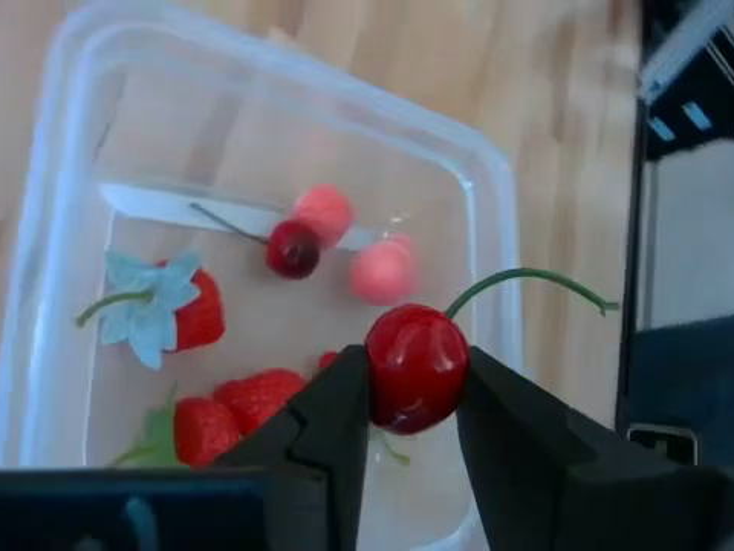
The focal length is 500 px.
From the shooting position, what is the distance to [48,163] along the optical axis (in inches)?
4.54

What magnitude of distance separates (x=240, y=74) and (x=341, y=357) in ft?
0.328

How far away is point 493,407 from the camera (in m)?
0.079

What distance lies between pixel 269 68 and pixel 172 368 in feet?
0.368

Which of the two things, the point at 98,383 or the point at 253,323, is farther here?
the point at 253,323

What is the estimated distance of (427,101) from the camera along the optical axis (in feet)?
0.940

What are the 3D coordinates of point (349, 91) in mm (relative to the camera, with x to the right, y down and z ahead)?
(-6, -62, 168)

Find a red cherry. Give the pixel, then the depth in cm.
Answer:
(415, 368), 9.6 cm

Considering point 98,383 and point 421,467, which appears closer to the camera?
point 98,383

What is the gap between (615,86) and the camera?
0.424 meters

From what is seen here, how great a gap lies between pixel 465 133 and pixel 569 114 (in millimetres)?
215

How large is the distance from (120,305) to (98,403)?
0.039 metres

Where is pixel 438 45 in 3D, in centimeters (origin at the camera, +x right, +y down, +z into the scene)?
(4.3, -13.8, 29.8)

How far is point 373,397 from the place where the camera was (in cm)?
9.8

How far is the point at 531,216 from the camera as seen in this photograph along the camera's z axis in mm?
329

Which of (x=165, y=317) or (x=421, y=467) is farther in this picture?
(x=421, y=467)

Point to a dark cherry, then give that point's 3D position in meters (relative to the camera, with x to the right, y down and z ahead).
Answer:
(292, 248), at (-0.029, -0.011, 0.197)

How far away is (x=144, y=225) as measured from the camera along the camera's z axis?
18.6cm

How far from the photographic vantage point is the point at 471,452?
0.089 m
